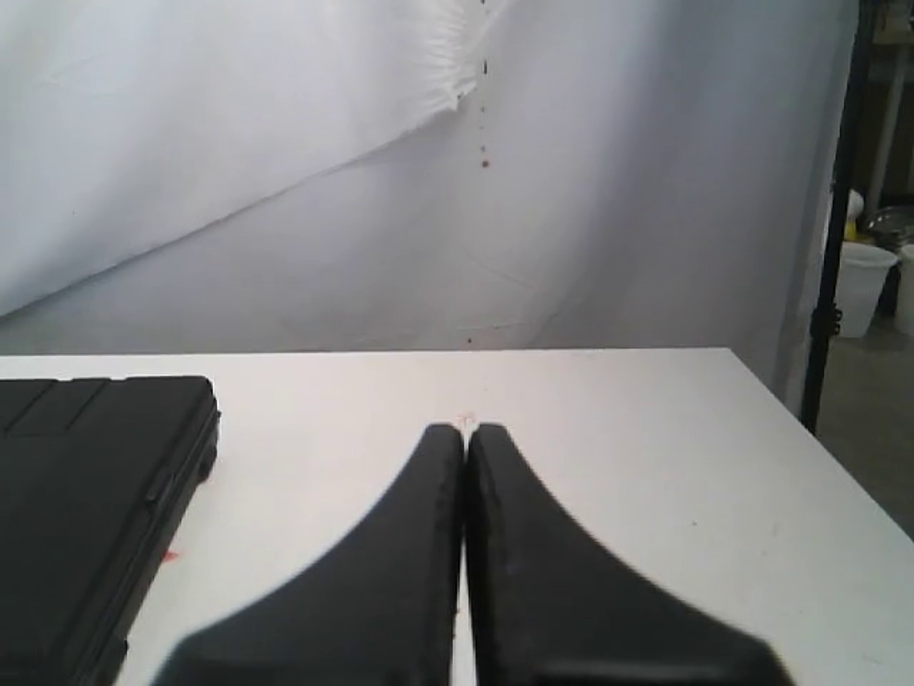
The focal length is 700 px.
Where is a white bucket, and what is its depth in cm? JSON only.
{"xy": [864, 263], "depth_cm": 260.4}
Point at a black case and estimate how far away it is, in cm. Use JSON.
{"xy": [106, 458], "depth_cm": 43.0}
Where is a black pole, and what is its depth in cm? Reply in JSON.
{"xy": [826, 317], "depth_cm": 96.9}
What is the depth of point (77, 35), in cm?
83.4
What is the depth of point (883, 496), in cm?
175.4
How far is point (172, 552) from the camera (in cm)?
44.0
